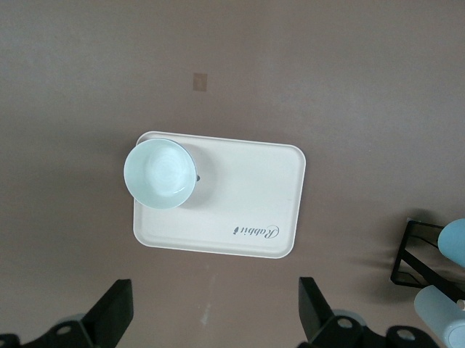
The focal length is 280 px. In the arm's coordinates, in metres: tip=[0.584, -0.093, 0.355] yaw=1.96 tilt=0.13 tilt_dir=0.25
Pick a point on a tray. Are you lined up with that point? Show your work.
Tray: at (241, 209)
Spot straight below the gripper: (232, 169)
Offset right in the image: about 0.016 m
Offset up in the image: about -0.078 m
Image right, in the arm's axes = (cos(yaw), sin(yaw)) = (cos(1.96), sin(1.96)) = (-0.379, 0.925)
Image up, in the arm's axes = (-sin(yaw), cos(yaw)) = (-0.925, -0.379)
Move = offset right * image right + offset up * image up = 0.016 * (-0.379, 0.925) + (-0.078) * (-0.925, -0.379) = (0.066, 0.044) m
Goal = tip + move = (0.584, -0.093) + (0.066, 0.044) = (0.650, -0.049) m
Distance to move = sqrt(0.066^2 + 0.044^2) = 0.079 m
Lined up (within 0.02 m)? 0.079 >= 0.02, so no
